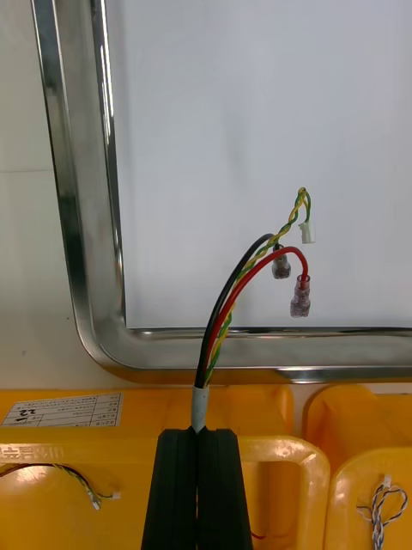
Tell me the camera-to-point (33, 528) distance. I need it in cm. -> 28.1 cm.
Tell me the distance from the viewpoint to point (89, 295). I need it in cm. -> 19.0 cm.
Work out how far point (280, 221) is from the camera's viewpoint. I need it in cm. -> 20.1 cm.
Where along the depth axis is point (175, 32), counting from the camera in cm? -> 17.5 cm.
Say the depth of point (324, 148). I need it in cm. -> 18.8 cm.
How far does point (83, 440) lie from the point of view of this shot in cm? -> 17.5 cm.
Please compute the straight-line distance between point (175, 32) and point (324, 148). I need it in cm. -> 10.0 cm.
